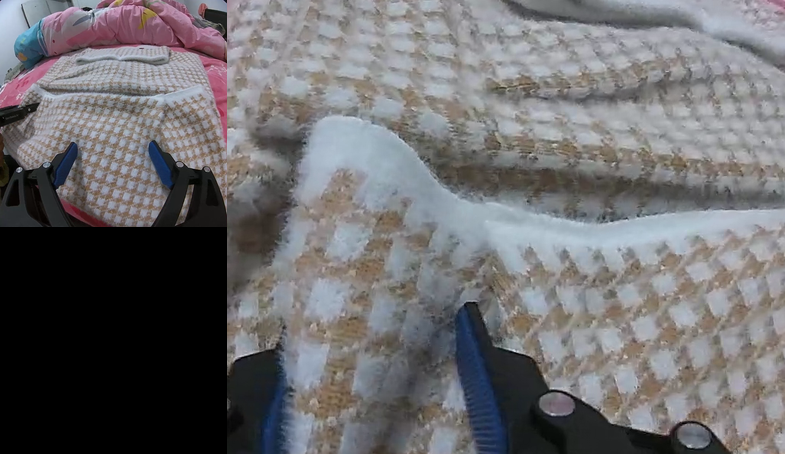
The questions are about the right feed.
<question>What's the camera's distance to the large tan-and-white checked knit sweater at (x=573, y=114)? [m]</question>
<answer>0.163 m</answer>
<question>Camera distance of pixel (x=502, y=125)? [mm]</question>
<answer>148 mm</answer>
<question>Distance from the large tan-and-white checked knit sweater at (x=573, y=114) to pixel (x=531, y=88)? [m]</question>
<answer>0.018 m</answer>
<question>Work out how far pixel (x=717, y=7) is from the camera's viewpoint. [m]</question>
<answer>0.269 m</answer>
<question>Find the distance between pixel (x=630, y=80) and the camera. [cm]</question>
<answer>18.3 cm</answer>
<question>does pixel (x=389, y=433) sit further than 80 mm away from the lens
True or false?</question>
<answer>true</answer>
